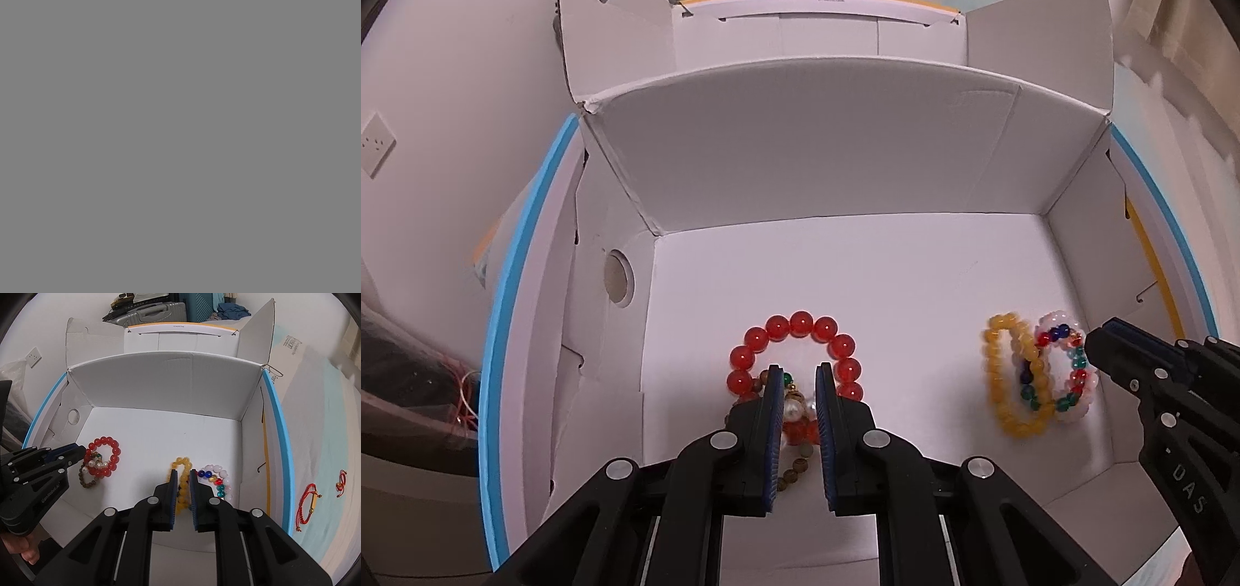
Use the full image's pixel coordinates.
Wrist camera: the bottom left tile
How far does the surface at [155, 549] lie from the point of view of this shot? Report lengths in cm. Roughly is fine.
About 15 cm from the camera.
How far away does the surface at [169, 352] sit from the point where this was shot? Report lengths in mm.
The depth is 150 mm.
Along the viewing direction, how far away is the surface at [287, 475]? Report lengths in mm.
Close to 81 mm.
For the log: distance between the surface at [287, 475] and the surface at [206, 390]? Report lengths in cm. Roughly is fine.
Approximately 16 cm.
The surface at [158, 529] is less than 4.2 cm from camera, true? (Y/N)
N
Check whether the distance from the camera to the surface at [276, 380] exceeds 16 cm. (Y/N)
Y
